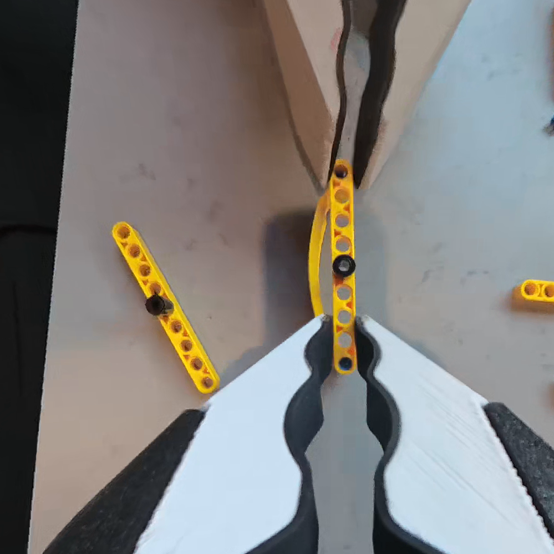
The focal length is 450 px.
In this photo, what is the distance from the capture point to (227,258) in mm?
188

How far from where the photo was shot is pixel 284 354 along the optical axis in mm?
114

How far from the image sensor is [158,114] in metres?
0.202

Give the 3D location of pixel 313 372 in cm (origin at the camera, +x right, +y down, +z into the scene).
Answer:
(0.9, 2.3, 10.5)

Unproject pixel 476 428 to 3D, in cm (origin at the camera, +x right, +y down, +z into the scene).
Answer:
(4.0, 3.0, 8.1)

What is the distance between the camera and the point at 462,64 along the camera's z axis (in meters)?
0.193

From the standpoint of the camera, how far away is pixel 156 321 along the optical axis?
0.609 feet

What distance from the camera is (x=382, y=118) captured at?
142 millimetres

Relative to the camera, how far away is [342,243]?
0.593ft

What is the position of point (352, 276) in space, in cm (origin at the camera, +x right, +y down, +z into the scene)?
(2.6, 0.0, 14.8)

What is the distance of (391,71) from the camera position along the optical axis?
139 mm

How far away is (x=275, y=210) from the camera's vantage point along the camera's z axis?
189 millimetres
